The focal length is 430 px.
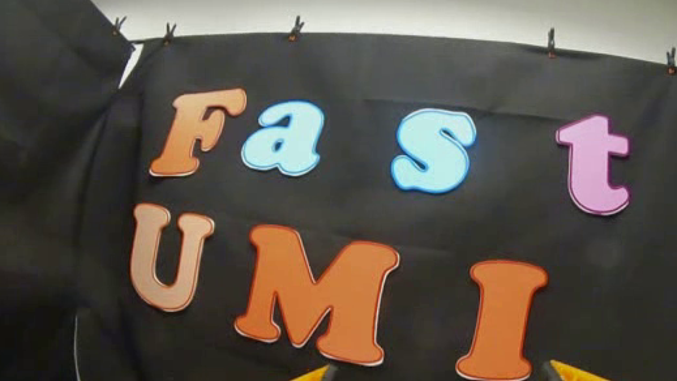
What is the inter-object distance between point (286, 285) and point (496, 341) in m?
0.487

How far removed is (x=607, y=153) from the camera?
2.713 feet

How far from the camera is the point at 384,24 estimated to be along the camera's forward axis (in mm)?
1702

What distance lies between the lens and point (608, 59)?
3.027 ft

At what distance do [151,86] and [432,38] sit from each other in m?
0.935

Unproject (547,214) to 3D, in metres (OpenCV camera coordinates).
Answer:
(0.457, 0.063, 0.825)

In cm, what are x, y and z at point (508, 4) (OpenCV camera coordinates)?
(74.1, -99.3, 161.8)

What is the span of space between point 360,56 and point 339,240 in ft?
1.905

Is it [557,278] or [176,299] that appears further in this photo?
[176,299]

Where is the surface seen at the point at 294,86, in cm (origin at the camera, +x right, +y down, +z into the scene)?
(-13.3, -32.3, 111.9)

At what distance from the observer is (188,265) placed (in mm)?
1009

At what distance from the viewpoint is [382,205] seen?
3.077ft

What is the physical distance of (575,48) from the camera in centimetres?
100.7

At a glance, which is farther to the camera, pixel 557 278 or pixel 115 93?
pixel 115 93

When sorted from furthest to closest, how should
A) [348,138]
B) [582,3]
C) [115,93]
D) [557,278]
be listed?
[582,3] → [115,93] → [348,138] → [557,278]

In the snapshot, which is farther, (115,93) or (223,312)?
(115,93)

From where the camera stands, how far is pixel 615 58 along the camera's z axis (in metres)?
0.919

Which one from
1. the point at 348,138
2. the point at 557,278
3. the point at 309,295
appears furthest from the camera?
the point at 348,138

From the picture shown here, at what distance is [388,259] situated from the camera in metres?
0.890

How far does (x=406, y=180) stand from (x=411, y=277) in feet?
0.825

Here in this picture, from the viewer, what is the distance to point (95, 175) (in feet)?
3.555

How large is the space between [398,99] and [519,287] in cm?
60.1

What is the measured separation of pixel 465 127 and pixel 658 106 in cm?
54.8
